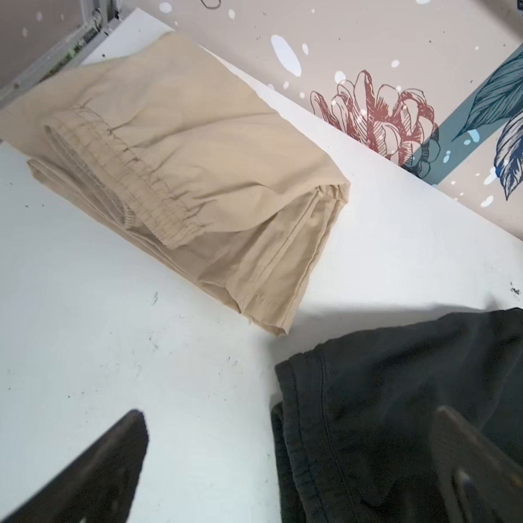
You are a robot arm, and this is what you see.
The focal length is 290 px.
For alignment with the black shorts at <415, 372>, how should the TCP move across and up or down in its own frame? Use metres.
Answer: right by 0.141 metres and down by 0.163 metres
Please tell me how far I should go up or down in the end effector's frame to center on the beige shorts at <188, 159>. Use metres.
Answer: up by 0.031 metres
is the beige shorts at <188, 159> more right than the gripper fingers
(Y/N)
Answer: N
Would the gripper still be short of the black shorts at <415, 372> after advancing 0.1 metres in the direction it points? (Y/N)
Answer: Y
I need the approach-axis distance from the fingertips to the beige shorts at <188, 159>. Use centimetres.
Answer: around 26.6 centimetres
